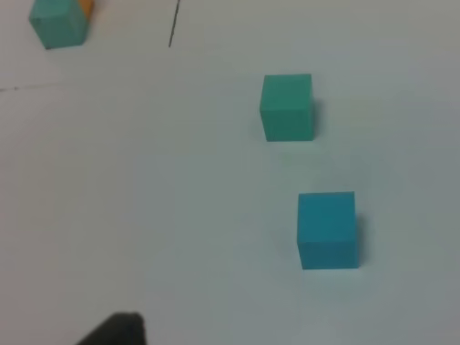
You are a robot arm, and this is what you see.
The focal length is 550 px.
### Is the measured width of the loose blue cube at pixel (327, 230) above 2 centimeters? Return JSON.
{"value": true}

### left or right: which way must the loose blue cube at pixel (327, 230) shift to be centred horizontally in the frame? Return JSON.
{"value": "left"}

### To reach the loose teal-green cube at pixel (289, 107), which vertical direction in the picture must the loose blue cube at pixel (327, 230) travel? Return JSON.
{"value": "up"}

